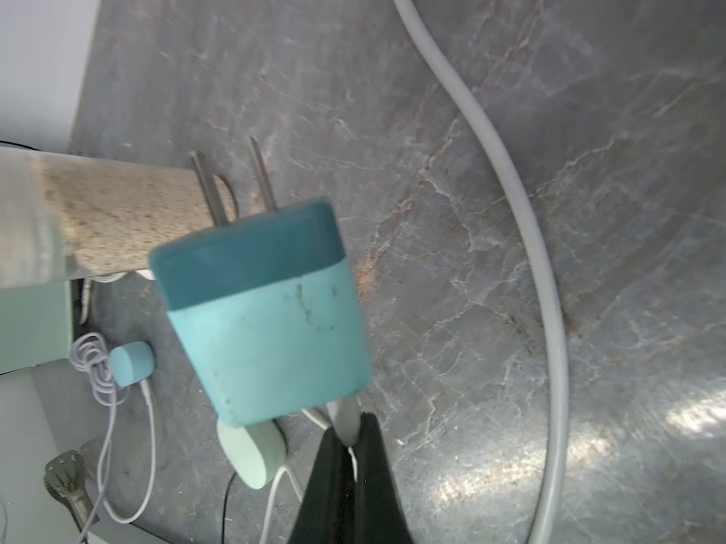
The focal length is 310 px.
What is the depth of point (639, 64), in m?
0.130
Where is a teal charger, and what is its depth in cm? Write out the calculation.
Pixel: (257, 288)
Opposite edges: (237, 221), (292, 412)
Apparent span = √((292 - 237)² + (412 - 221)²) = 199 px
True span ≈ 4.1 cm
Depth = focal length × true span / apparent span = 310 × 4.1 / 199 = 6.4 cm
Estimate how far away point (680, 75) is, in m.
0.124
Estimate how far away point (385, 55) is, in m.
0.191
